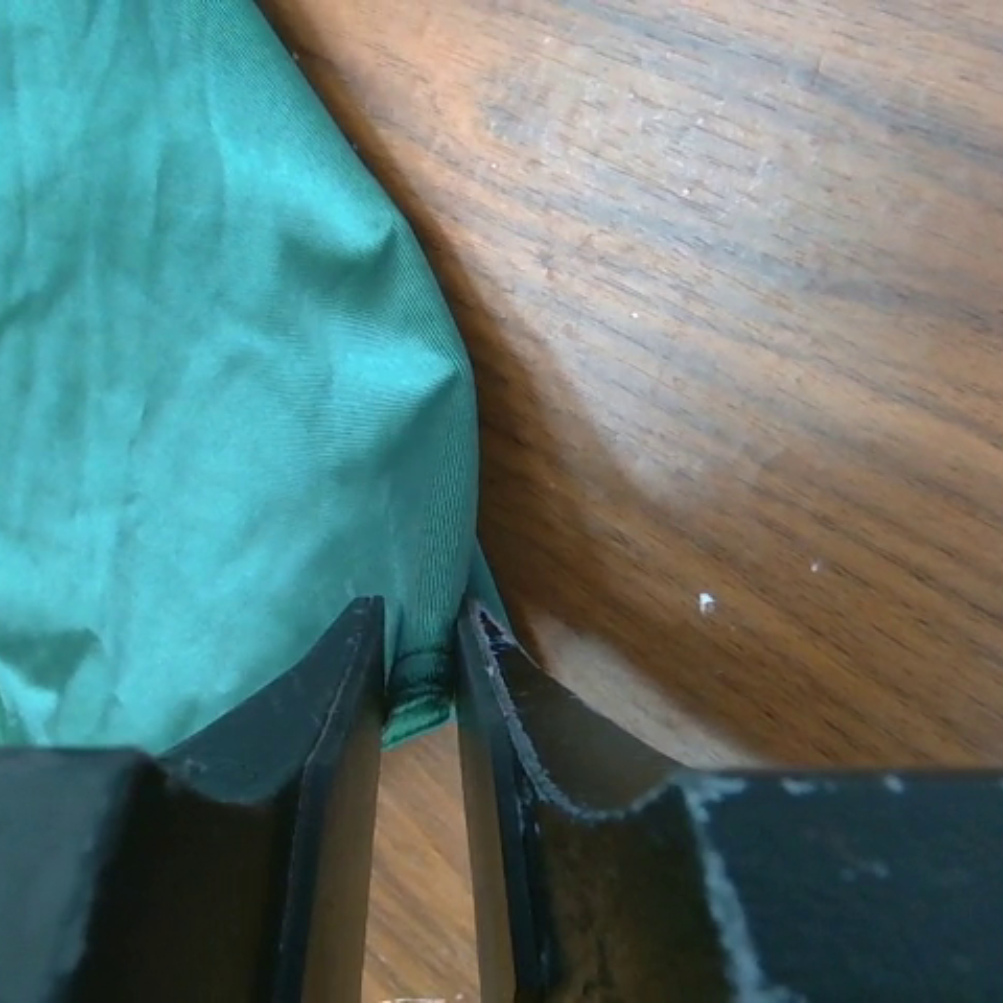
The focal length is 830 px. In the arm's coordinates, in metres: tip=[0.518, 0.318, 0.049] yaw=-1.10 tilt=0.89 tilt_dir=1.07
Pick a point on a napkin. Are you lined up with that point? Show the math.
Napkin: at (178, 377)
Spot straight below the gripper: (486, 583)
Offset right in the image ~ -0.094 m
Offset up in the image ~ 0.041 m
Image right, in the arm's axes = (cos(yaw), sin(yaw)) = (cos(-1.10), sin(-1.10)) = (0.454, -0.891)
Image up, in the arm's axes = (-sin(yaw), cos(yaw)) = (0.891, 0.454)
Move = offset right * image right + offset up * image up = -0.094 * (0.454, -0.891) + 0.041 * (0.891, 0.454) = (-0.006, 0.102) m
Goal = tip + move = (0.518, 0.318) + (-0.006, 0.102) = (0.512, 0.420) m
Length of the move = sqrt((-0.006)**2 + 0.102**2) = 0.102 m
Lined up (within 0.02 m)? 0.102 >= 0.02, so no
